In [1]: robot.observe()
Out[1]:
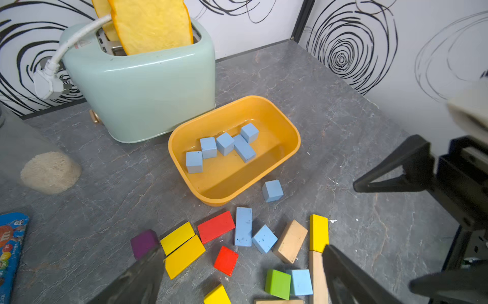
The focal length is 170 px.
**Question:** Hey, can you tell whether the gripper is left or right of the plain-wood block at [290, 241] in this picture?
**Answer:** left

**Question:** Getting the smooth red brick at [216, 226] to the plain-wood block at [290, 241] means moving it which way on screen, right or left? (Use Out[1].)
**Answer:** right

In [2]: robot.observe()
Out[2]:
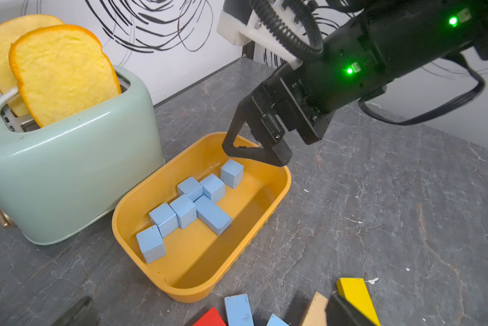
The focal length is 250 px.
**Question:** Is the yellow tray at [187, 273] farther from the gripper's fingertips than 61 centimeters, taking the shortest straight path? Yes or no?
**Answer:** no

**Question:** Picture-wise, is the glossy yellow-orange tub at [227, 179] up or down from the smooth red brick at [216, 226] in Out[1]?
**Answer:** up

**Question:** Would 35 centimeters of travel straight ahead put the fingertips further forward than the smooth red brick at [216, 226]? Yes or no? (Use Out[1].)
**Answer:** yes

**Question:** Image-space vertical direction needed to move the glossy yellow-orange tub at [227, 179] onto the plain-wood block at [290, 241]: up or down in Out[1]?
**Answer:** down

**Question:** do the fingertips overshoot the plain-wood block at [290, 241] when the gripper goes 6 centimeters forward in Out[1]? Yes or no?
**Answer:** no

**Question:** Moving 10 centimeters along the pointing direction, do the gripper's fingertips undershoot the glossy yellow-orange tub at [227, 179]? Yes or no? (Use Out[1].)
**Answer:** yes

